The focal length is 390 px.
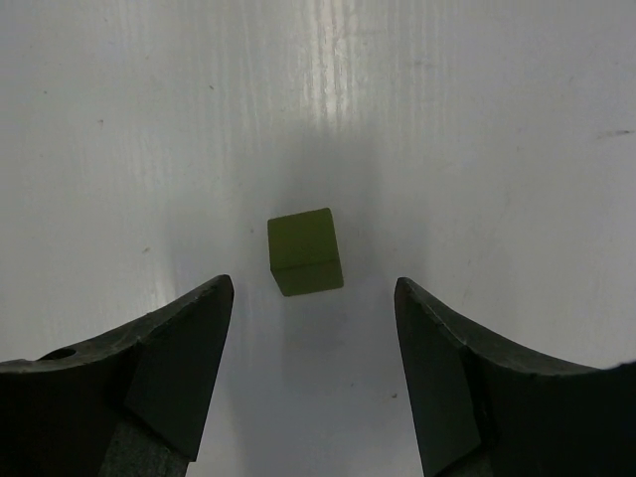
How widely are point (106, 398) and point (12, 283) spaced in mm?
160

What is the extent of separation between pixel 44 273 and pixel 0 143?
60 mm

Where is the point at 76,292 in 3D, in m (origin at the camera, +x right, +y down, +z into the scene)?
(-0.119, 0.027, 0.184)

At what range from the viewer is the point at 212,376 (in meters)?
0.12

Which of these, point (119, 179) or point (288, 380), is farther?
point (288, 380)

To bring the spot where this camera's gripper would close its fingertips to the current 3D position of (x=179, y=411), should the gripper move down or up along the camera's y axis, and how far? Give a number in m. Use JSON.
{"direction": "down", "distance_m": 0.025}

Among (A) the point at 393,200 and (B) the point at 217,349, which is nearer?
(B) the point at 217,349

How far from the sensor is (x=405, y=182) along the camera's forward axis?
0.573 ft

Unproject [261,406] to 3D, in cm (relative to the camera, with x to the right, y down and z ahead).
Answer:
(-3.3, 8.8, 19.9)

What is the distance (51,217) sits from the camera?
0.17 meters

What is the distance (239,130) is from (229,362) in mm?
112

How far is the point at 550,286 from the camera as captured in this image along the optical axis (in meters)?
0.19

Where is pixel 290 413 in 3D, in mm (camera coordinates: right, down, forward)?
(-19, 92, 200)

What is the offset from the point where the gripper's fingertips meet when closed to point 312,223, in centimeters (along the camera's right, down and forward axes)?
(-0.1, -2.5, 2.5)

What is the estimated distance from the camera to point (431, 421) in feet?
0.31

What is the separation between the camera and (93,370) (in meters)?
0.06

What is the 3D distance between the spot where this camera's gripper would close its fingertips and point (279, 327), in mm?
51

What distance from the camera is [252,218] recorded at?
177 mm

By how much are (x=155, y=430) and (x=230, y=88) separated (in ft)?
0.43

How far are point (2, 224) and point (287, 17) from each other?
0.516 feet

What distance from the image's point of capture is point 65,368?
0.06 meters

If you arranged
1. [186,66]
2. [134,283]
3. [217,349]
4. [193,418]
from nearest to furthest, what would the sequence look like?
[193,418], [217,349], [186,66], [134,283]

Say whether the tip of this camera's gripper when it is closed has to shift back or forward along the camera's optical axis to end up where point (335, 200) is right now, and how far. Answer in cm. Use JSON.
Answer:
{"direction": "forward", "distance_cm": 2.7}

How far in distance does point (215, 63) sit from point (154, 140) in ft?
0.14

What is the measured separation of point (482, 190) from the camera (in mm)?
176

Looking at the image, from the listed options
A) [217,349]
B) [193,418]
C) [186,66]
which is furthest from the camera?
[186,66]

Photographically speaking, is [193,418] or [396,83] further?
[396,83]
